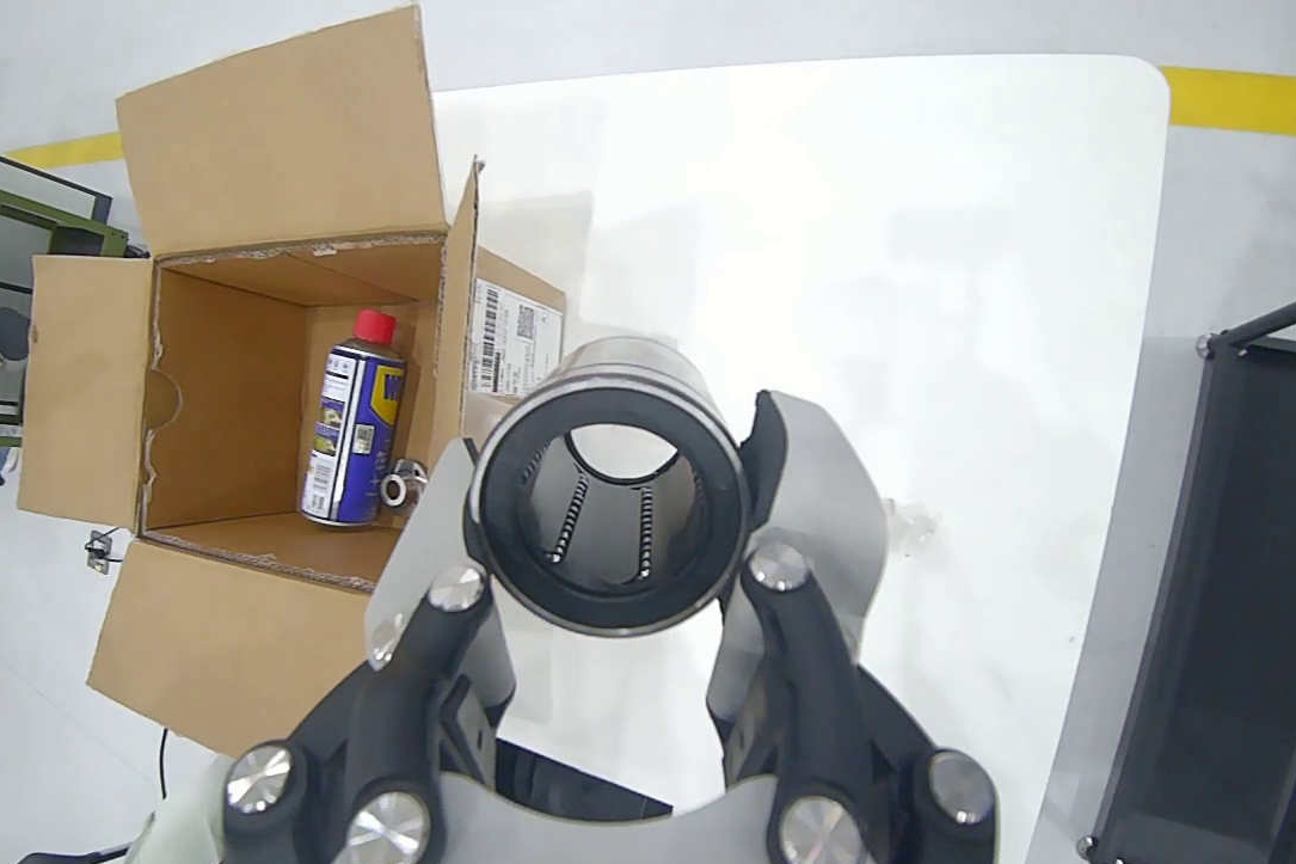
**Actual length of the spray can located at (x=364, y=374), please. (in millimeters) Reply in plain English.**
The estimate for the length of the spray can located at (x=364, y=374) is 193 mm.

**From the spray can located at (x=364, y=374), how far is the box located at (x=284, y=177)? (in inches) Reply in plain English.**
From the spray can located at (x=364, y=374) to the box located at (x=284, y=177) it is 6.7 in.

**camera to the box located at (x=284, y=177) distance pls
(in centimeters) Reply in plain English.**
The box located at (x=284, y=177) lies at roughly 36.8 cm from the camera.

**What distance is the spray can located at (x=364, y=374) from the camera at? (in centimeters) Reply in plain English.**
Seen from the camera, the spray can located at (x=364, y=374) lies at a depth of 49.3 cm.

